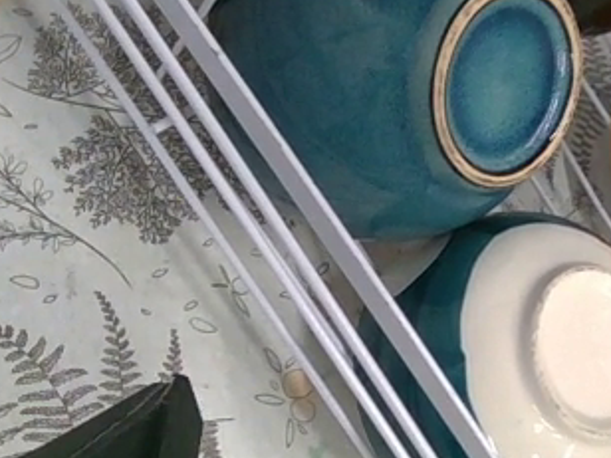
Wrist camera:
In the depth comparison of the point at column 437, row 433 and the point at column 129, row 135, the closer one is the point at column 437, row 433.
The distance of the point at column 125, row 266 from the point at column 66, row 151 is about 4.4 cm.
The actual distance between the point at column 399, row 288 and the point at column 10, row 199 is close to 13.1 cm.
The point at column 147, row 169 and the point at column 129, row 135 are 1.3 cm apart.
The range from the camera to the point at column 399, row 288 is 29.1 cm.
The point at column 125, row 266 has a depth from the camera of 30.3 cm.
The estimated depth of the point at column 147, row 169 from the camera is 31.6 cm.
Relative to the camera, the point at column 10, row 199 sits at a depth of 29.5 cm.
